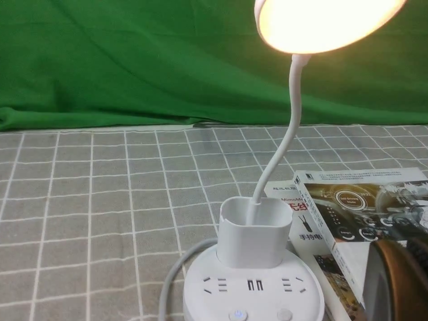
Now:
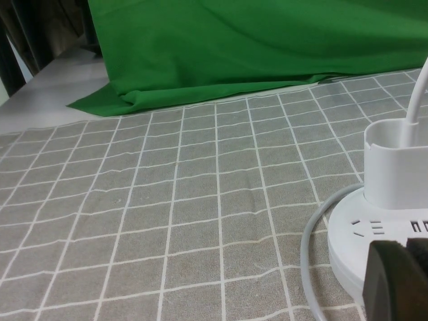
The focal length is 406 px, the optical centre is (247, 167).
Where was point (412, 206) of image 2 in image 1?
[251, 266]
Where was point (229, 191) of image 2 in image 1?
[100, 234]
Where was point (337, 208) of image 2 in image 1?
[194, 265]
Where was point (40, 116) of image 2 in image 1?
out of view
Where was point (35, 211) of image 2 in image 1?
out of view
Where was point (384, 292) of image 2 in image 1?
on the gripper
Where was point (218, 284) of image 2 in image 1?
out of view
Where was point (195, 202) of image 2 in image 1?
[66, 244]
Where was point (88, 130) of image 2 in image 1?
out of view
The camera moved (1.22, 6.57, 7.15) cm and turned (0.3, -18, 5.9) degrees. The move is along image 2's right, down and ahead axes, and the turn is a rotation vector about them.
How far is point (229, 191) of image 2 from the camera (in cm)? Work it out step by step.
Match in image 1: (100, 234)
Lens distortion: small
Without the rotation = (100, 234) rotated by (-0.3, 18, -5.9) degrees = (240, 240)
Shift in y = 240 - 191 = 49 px
Pixels from centre = 240 - 167 = 73 px
Depth = (focal length * move down - pixels from centre * move ahead) / shift = (406 * 6.57 - 73 * 7.15) / 49 = (2667.42 - 521.95) / 49 = 2145.47 / 49 = 43.8 cm
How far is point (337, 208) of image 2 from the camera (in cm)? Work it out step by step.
Match in image 1: (194, 265)
Lens distortion: small
Without the rotation = (194, 265) rotated by (-0.3, 18, -5.9) degrees = (333, 267)
Shift in y = 267 - 208 = 59 px
Pixels from centre = 267 - 167 = 100 px
Depth = (focal length * move down - pixels from centre * move ahead) / shift = (406 * 6.57 - 100 * 7.15) / 59 = (2667.42 - 715) / 59 = 1952.42 / 59 = 33.1 cm
